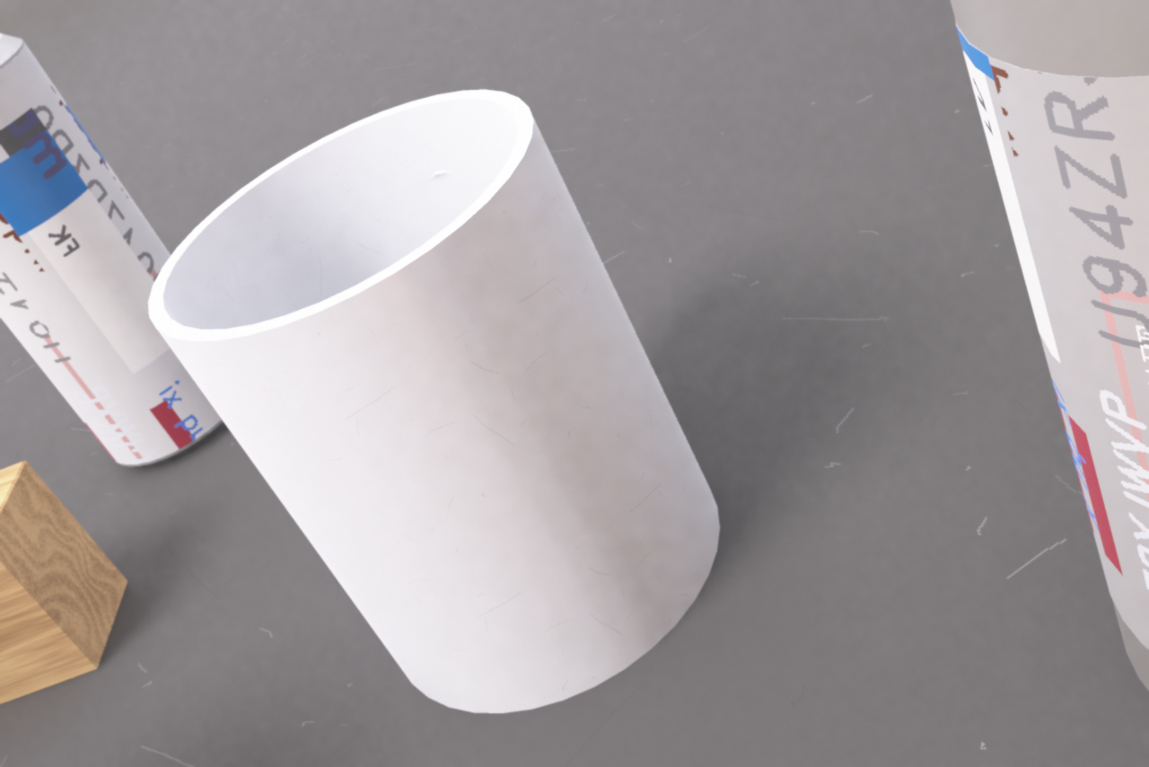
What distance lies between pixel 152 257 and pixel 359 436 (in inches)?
7.95

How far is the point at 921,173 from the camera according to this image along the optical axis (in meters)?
0.380

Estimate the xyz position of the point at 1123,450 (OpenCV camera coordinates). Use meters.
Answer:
(0.075, 0.009, 0.180)

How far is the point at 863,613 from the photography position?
260 mm

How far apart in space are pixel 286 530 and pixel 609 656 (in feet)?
0.433

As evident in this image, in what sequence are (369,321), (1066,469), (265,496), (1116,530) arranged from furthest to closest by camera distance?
(265,496), (1066,469), (369,321), (1116,530)

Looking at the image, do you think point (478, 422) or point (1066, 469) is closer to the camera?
point (478, 422)

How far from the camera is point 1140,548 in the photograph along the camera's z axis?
19.2 centimetres

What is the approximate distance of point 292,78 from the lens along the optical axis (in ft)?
2.385

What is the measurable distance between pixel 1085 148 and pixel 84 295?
1.041ft

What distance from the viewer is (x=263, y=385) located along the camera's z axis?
0.233 m

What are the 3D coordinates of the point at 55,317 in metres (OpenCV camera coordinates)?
(-0.155, -0.020, 0.394)

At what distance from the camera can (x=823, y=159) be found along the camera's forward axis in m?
0.411

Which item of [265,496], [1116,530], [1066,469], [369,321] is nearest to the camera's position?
[1116,530]

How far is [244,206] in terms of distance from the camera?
284 millimetres

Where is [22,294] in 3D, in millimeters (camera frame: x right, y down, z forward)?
(-163, -26, 390)

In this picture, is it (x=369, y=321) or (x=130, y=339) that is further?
(x=130, y=339)

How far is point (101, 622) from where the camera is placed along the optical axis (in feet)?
1.191

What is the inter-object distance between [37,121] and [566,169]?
0.184 m

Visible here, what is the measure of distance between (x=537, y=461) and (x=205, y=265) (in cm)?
8.5

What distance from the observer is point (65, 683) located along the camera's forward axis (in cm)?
35.5

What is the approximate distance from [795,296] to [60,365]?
22.3 centimetres
